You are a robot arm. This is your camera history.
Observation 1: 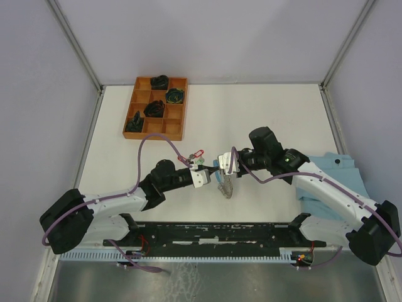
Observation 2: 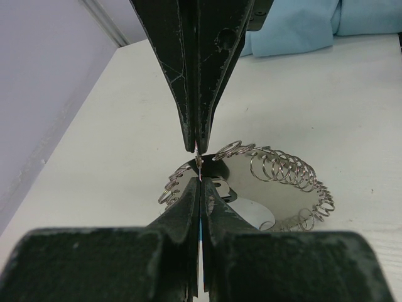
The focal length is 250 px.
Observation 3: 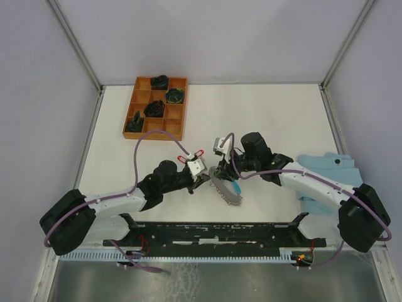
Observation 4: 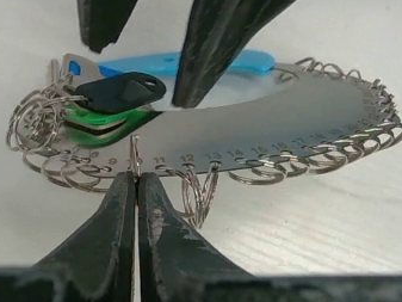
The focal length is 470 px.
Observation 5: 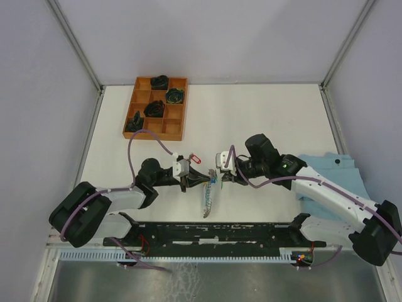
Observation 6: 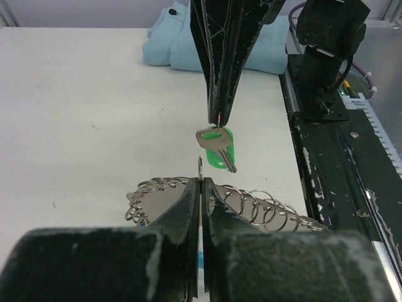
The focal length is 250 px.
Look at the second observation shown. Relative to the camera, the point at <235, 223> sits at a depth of 3.2 inches.
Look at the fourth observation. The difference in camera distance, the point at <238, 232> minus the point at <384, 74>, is -1.6 inches.
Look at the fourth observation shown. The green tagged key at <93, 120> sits 6.4 inches from the camera.
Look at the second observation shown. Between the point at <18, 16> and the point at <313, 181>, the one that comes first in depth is the point at <313, 181>.
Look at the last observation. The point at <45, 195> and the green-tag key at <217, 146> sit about 10.1 inches from each other.
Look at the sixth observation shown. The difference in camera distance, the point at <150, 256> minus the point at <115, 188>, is -11.1 inches.
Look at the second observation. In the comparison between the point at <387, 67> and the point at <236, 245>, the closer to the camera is the point at <236, 245>.
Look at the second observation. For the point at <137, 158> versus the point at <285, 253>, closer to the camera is the point at <285, 253>.
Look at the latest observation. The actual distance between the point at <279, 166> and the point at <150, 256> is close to 12.5 inches.
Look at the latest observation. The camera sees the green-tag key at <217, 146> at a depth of 6.7 inches.
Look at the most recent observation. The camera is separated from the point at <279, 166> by 13.0 inches.
